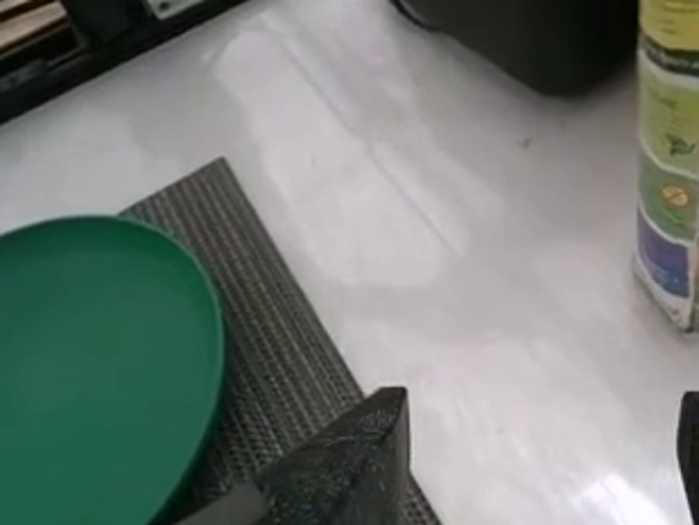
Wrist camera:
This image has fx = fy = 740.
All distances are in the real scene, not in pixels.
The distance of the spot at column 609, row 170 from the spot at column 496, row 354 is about 14.9 centimeters.
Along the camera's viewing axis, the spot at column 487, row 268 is 44.7 centimeters out.
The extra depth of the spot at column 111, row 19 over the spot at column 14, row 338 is 14.5 centimeters.
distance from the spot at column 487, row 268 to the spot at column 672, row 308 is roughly 12.1 centimeters
